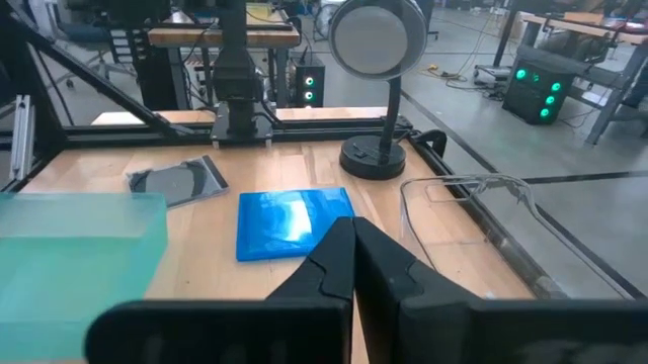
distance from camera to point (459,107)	11.4 feet.
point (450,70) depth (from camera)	14.5 feet.
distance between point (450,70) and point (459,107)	4.0 feet.
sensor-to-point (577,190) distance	7.4 feet.
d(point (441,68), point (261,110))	14.4 feet.
